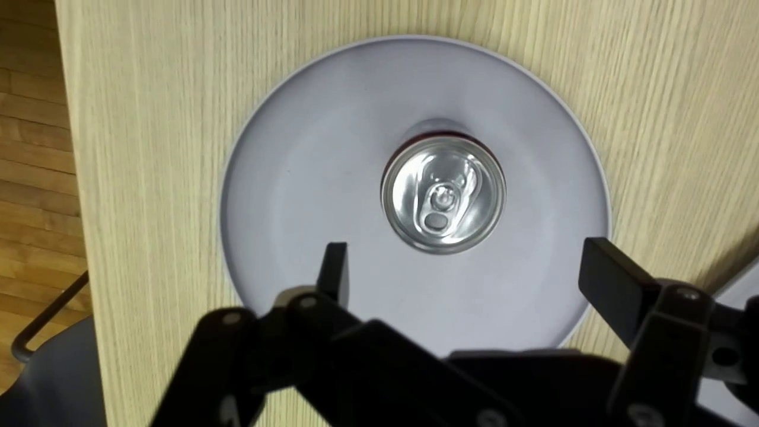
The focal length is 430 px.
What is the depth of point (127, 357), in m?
0.369
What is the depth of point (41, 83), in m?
1.076
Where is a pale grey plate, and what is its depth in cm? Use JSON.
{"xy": [491, 297], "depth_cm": 31.5}
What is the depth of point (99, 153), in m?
0.317
